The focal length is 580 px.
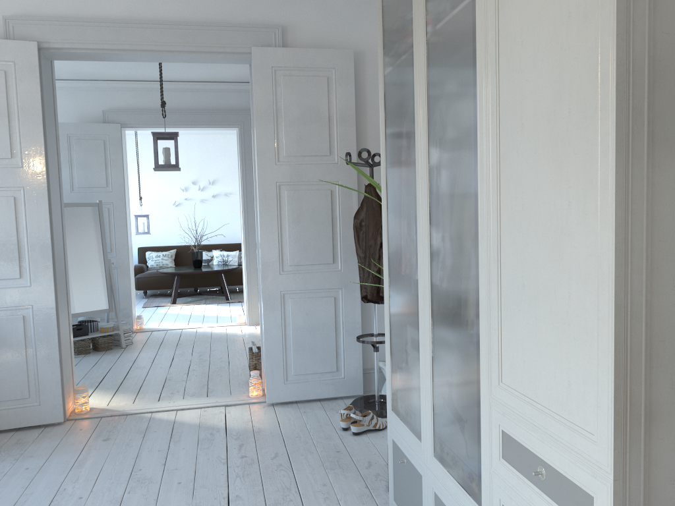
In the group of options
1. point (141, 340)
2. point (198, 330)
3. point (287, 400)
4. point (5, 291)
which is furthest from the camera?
point (198, 330)

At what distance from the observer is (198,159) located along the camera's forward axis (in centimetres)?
1055

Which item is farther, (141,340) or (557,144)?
(141,340)

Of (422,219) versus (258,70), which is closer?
(422,219)

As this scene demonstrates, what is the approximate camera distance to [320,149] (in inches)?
152

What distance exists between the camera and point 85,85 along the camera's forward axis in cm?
634

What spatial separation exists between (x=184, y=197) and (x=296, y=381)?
24.0 feet

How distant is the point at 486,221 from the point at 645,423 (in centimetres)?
60

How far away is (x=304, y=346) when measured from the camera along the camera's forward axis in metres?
3.93

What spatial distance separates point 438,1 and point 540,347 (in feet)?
11.5

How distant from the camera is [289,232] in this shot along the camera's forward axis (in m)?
3.85

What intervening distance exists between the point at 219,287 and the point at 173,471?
26.2 ft

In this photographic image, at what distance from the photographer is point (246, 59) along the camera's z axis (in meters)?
3.90

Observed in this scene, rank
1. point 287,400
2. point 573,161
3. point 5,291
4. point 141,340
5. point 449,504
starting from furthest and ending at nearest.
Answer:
point 141,340, point 287,400, point 5,291, point 449,504, point 573,161

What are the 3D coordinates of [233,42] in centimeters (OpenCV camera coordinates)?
(-67, -142, 374)

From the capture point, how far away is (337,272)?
155 inches

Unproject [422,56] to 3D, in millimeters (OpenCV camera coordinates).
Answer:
(268, -654, 1848)

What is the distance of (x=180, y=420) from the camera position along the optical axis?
3.70m

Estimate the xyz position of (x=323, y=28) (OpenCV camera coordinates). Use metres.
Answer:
(-0.09, -1.56, 3.89)

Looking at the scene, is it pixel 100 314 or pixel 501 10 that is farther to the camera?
pixel 100 314

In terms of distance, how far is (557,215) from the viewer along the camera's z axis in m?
1.15

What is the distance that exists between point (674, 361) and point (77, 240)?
5.67 metres

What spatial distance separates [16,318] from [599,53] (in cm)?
356
